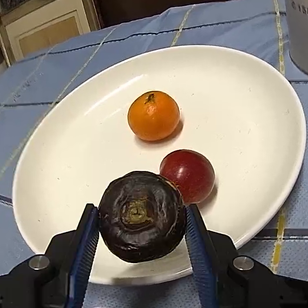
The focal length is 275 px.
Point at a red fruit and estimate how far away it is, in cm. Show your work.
Position in the image: (187, 175)
Edge pixels: (171, 152), (209, 196)
Span in pixels = √((209 − 171)² + (196 − 152)²) = 58 px
True span ≈ 3.8 cm
Distance from the camera = focal length × true span / span in pixels = 275 × 3.8 / 58 = 18.0 cm
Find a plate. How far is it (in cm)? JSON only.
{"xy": [60, 159], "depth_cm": 27.6}
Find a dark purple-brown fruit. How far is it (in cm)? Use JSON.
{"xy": [141, 215], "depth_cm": 11.2}
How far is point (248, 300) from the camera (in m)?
0.061
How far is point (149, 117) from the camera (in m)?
0.227
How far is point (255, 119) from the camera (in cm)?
22.2
